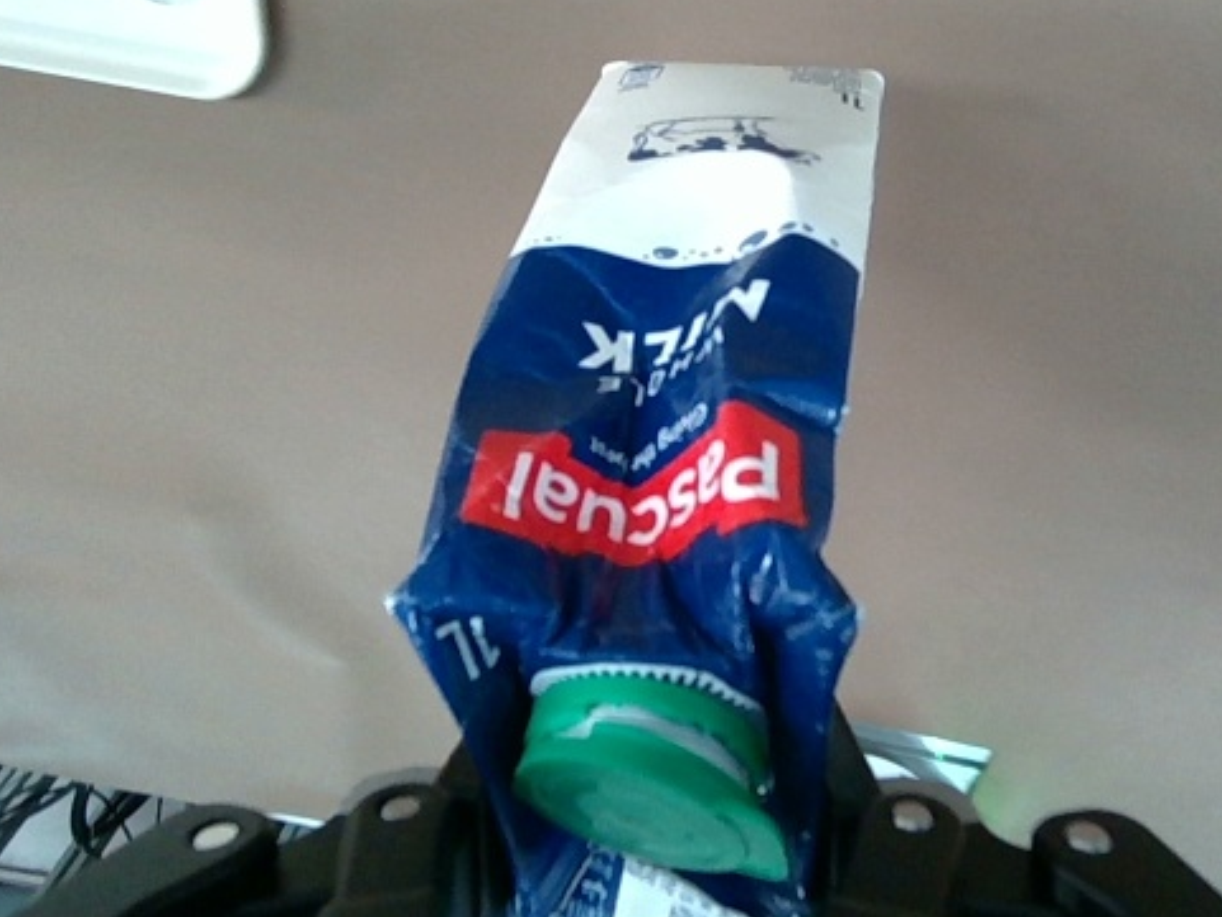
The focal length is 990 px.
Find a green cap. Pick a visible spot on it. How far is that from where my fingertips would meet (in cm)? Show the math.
Where the fingertips would meet: at (676, 732), depth ≈ 16.4 cm
Green cap: at (646, 765), depth ≈ 11.2 cm
Ahead = object depth - fingertip depth = 11.2 - 16.4 = -5.2 cm
Right of the fingertips ≈ 0.0 cm
Down from the fingertips ≈ -1.5 cm
Straight-line distance = √(ahead² + right² + down²) = √((-5.2)² + 0.0² + (-1.5)²) = 5.4 cm
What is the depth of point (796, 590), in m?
0.118
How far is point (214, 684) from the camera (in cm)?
69.0
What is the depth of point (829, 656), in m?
0.119
